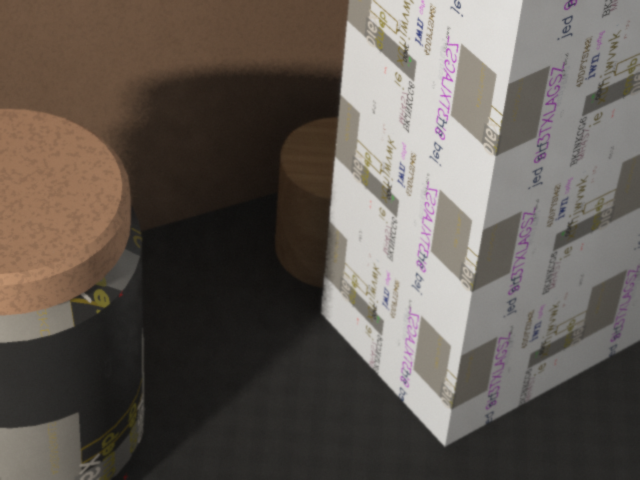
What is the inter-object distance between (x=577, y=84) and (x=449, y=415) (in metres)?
0.121

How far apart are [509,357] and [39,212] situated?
0.156 meters

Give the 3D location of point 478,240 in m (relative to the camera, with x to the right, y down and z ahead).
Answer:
(0.043, 0.000, 0.490)

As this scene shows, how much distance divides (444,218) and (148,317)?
0.126m

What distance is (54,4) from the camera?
529mm

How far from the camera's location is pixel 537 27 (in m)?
0.443

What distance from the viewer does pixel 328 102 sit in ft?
1.998

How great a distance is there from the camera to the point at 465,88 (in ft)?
1.532

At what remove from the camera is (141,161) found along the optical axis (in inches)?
23.18

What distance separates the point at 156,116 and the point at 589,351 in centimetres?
15.6

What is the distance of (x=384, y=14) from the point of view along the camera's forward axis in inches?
19.13

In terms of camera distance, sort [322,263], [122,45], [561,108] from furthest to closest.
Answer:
[322,263] > [122,45] > [561,108]

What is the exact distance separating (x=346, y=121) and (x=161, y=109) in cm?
7.8

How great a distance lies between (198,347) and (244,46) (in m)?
0.097

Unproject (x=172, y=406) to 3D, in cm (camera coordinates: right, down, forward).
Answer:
(-4.5, 5.1, 55.8)

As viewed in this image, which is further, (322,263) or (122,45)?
(322,263)

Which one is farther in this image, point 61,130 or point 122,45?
point 122,45

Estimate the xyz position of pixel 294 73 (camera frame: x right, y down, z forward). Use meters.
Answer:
(-0.008, -0.054, 0.593)

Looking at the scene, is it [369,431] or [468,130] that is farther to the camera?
[369,431]

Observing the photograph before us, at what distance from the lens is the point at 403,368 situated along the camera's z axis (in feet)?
1.823

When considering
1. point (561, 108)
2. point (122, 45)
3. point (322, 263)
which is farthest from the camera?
point (322, 263)

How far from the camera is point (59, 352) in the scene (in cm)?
46.8

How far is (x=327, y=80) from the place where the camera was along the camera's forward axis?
60.2 cm
